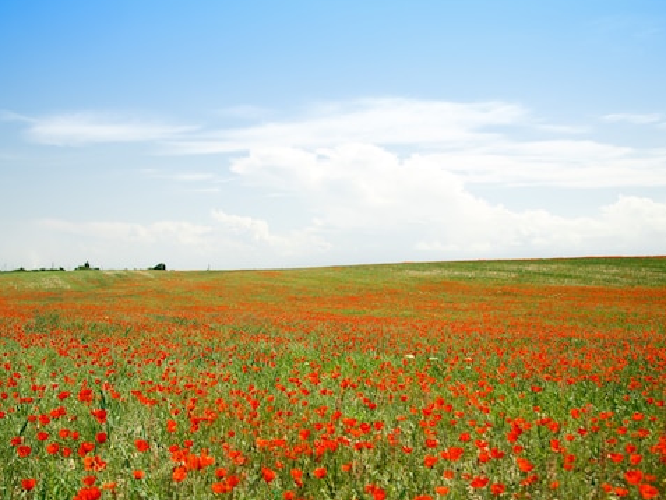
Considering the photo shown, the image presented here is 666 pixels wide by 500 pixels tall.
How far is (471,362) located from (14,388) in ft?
27.9

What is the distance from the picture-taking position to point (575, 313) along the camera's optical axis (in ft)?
72.6

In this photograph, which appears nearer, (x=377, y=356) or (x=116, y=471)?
(x=116, y=471)

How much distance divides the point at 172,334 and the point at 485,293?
2568 centimetres

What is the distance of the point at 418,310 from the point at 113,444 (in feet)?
67.7

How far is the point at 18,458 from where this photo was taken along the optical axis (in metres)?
4.60

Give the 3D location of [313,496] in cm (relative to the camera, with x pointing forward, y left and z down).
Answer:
(413, 18, 222)

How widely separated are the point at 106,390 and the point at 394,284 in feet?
117

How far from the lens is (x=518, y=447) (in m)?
5.01

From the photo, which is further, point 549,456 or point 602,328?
point 602,328

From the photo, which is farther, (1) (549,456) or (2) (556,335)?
(2) (556,335)

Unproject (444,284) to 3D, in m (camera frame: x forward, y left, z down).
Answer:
(40.58, -9.65, 3.03)

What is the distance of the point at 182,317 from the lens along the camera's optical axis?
18393 mm

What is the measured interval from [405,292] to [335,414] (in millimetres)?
31645

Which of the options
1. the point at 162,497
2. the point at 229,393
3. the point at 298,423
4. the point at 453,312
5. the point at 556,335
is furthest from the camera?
the point at 453,312

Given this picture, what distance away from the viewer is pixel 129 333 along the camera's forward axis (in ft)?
44.9

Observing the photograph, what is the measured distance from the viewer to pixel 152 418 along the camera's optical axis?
592 cm

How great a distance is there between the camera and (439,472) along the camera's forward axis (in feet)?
14.8

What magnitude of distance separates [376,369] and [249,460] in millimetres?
4794

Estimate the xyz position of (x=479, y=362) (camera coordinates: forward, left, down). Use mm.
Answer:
(9763, -3055, 2362)

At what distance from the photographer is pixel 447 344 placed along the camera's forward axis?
40.3ft

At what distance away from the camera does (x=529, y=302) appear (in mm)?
28457

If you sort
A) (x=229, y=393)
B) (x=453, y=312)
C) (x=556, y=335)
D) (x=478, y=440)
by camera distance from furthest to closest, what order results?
(x=453, y=312) → (x=556, y=335) → (x=229, y=393) → (x=478, y=440)
